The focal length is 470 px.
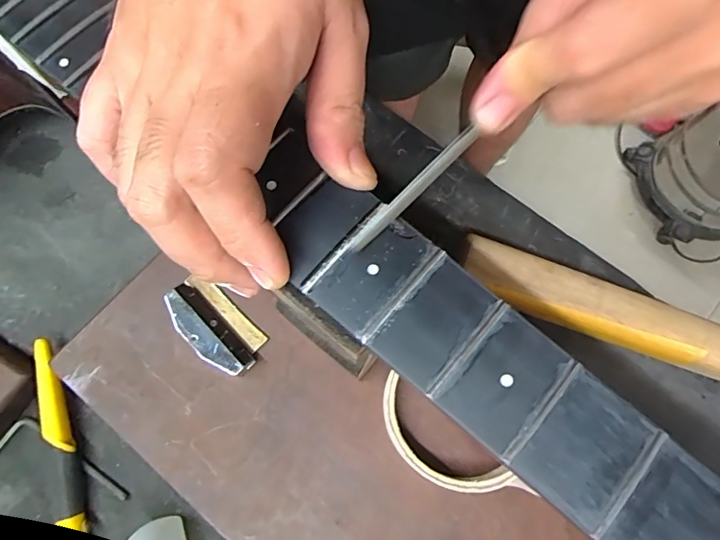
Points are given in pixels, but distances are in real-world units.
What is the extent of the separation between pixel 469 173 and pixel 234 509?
0.26 metres

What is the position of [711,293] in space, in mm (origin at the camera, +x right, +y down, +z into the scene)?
(812, 54, 1083)

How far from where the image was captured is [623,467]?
155 millimetres

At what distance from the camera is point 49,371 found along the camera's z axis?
27.5 centimetres

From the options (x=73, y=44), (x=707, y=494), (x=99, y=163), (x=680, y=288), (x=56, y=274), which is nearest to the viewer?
(x=707, y=494)

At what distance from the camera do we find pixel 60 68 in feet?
0.68

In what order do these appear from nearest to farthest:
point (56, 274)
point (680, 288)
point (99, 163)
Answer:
point (99, 163) → point (56, 274) → point (680, 288)

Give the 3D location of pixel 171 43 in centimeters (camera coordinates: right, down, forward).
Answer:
(-6.7, -8.1, 16.6)

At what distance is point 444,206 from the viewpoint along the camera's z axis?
1.087 feet

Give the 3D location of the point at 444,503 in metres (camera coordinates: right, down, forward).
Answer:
(0.045, 0.124, 0.248)

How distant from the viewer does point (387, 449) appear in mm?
259

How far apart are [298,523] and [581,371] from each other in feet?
0.55

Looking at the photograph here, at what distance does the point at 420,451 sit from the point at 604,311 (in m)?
0.14

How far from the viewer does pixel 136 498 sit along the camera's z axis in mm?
272

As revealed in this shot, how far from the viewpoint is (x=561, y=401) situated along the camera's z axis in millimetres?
161

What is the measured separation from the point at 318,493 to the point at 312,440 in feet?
0.09

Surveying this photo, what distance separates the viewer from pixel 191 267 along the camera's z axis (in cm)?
17.5

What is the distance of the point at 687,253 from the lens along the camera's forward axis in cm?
108.8

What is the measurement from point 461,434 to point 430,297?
122 millimetres

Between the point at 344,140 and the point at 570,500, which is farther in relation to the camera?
the point at 344,140

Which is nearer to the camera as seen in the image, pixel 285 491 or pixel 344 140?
pixel 344 140

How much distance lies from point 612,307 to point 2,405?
36.5cm
